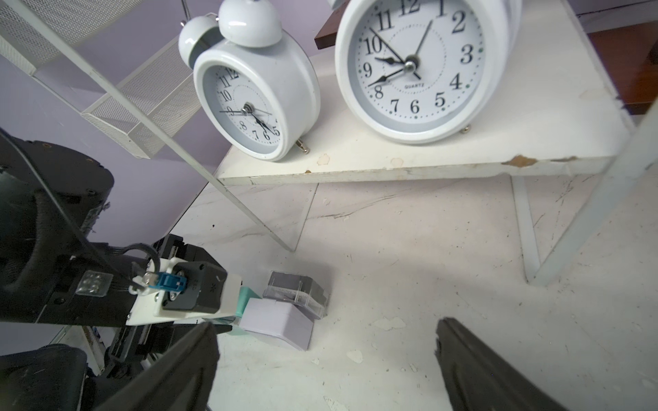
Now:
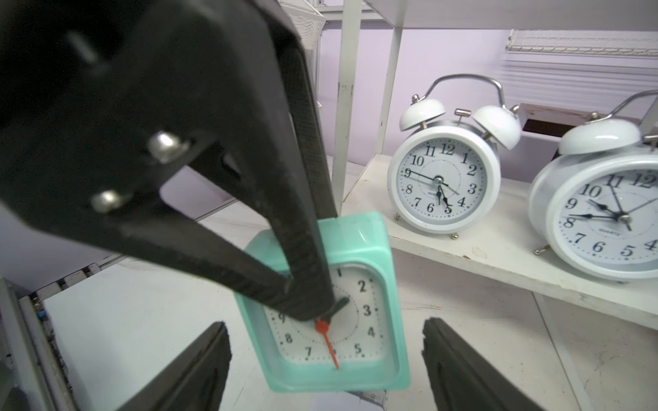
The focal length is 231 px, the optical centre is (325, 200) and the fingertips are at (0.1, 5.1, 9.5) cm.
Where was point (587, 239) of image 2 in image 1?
[401, 103]
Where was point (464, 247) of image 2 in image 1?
[312, 159]
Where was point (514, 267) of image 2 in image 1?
[350, 163]
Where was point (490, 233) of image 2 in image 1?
[346, 128]
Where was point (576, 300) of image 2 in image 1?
[406, 176]
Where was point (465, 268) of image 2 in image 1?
[313, 181]
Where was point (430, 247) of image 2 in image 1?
[280, 174]
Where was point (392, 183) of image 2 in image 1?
[219, 130]
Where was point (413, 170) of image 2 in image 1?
[231, 106]
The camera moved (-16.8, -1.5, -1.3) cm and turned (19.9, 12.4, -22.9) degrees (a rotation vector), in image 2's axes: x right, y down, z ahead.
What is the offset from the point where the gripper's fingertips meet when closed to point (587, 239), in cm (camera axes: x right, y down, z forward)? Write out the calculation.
Match in image 1: (401, 103)
Lens distortion: small
With the camera's turn undone = (401, 103) rotated by (-19.9, -12.4, 22.9) degrees = (359, 212)
Shift in x = 359 − 587 = -228 px
Pixels from centre = 359 − 325 = 34 px
Depth = (focal length × move right − pixels from centre × move ahead) ÷ shift = (231 × (-16.8) − 34 × (-1.3)) ÷ (-228) = (-3880.8 − (-44.2)) ÷ (-228) = -3836.6 ÷ (-228) = 16.8 cm
Right of the camera ≈ 19.2 cm
Down from the camera ≈ 2.6 cm
Offset = (right, down, depth) − fingertips = (19.2, 2.6, 16.8) − (0.1, 5.1, 9.5) = (19.1, -2.5, 7.3) cm
Would the fingertips close on that exact spot? no
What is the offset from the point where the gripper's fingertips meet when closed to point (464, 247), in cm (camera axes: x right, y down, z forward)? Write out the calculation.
Match in image 1: (312, 159)
Lens distortion: small
With the camera's turn undone = (312, 159) rotated by (-19.9, -12.4, 22.9) degrees = (263, 226)
Shift in x = 263 − 464 = -201 px
Pixels from centre = 263 − 325 = -62 px
Depth = (focal length × move right − pixels from centre × move ahead) ÷ shift = (231 × (-16.8) − (-62) × (-1.3)) ÷ (-201) = (-3880.8 − 80.6) ÷ (-201) = -3961.4 ÷ (-201) = 19.7 cm
Right of the camera ≈ 11.9 cm
Down from the camera ≈ 3.7 cm
Offset = (right, down, depth) − fingertips = (11.9, 3.7, 19.7) − (0.1, 5.1, 9.5) = (11.8, -1.4, 10.2) cm
Would the fingertips close on that exact spot? no
